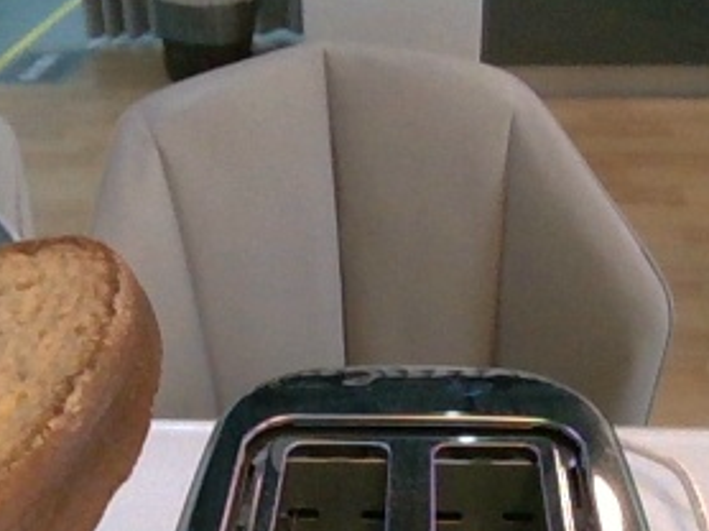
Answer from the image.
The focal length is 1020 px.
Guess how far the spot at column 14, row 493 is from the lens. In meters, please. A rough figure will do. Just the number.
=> 0.17
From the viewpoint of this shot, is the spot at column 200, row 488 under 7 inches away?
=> no
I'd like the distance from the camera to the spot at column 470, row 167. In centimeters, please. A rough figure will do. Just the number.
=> 88
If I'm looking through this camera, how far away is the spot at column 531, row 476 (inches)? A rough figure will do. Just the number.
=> 14
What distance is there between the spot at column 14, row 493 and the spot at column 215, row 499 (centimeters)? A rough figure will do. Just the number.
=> 18
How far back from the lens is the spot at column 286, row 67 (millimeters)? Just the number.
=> 889
